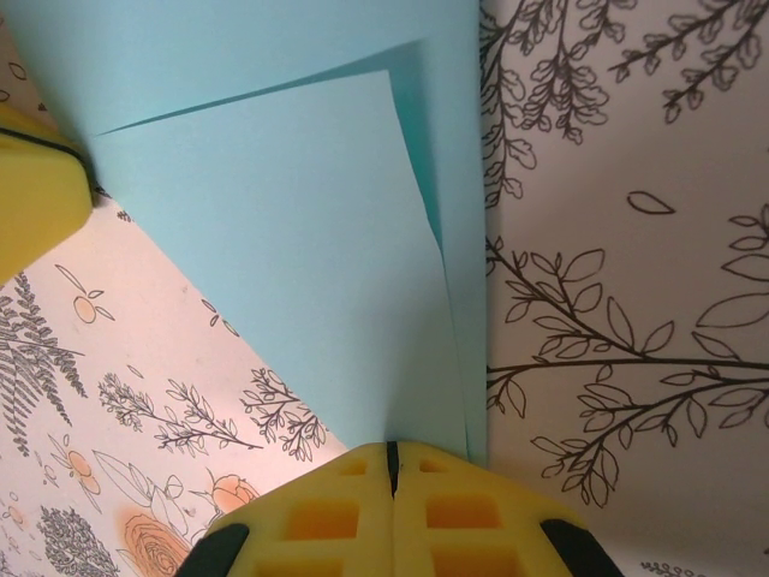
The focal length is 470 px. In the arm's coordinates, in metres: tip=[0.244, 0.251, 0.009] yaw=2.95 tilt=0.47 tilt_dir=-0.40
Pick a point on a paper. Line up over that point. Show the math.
Paper: pixel (287, 241)
Where the gripper would land: (397, 462)
Gap right in the picture ≈ -0.021 m
Gap up in the picture ≈ 0.044 m
Picture right, in the arm's axes = (cos(yaw), sin(yaw)) = (cos(2.95), sin(2.95)) = (-0.982, 0.190)
Picture up, in the arm's axes = (-sin(yaw), cos(yaw)) = (-0.190, -0.982)
Move = gap right × picture right + gap up × picture up = -0.021 × (-0.982, 0.190) + 0.044 × (-0.190, -0.982) = (0.012, -0.047) m
New position = tip + move = (0.244, 0.251) + (0.012, -0.047) = (0.256, 0.204) m
Length of the move = √(0.012² + (-0.047)²) = 0.049 m
Lined up to begin with (within 0.02 m)? 0.049 ≥ 0.02, so no
